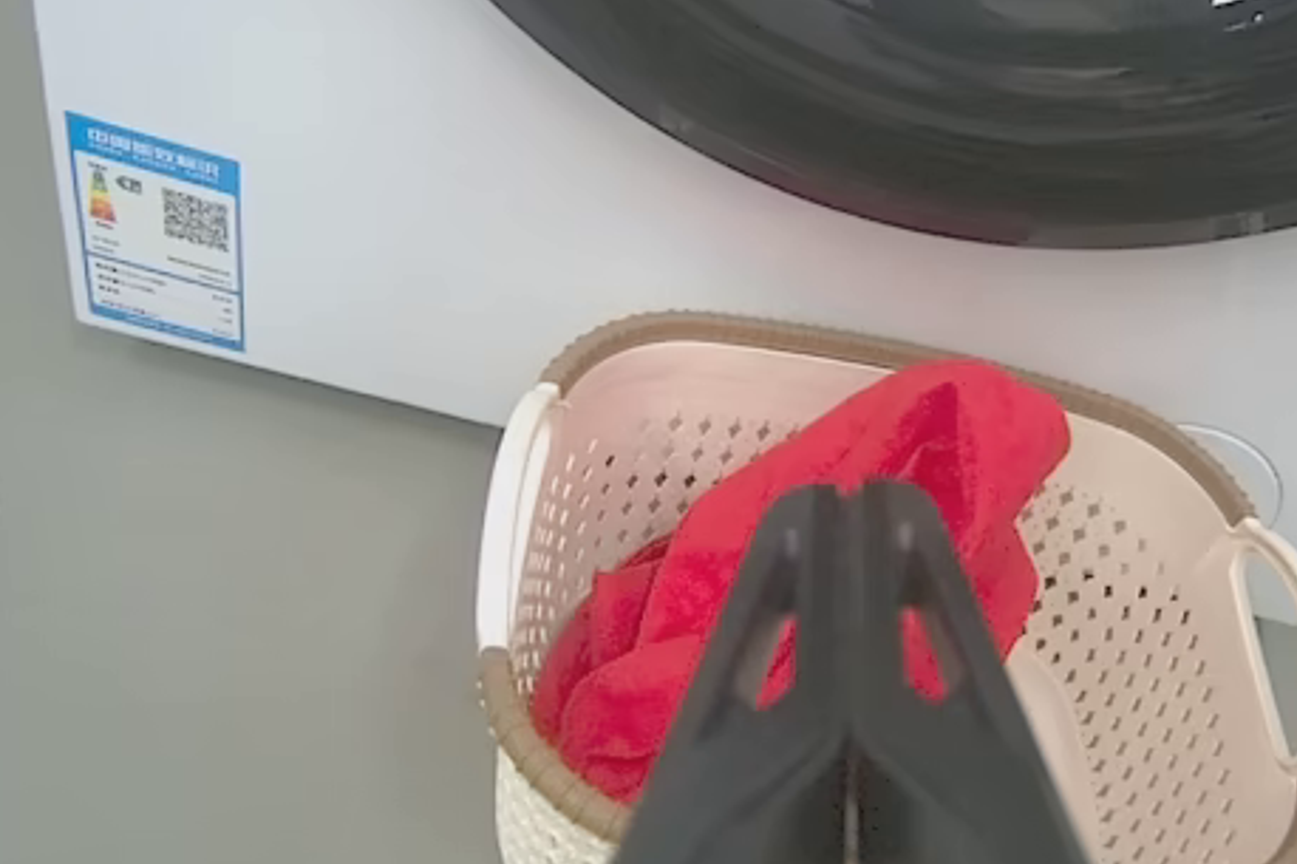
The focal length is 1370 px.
I'm trying to figure out the layout here. Is the blue label sticker on the left or the right of the basket at pixel <678, 392> in the photo? Answer: Left.
Does the blue label sticker measure narrower than 3.8 inches? Answer: Yes.
To drag the basket at pixel <678, 392> across to the blue label sticker, does it go up or down in the image? Answer: Up.
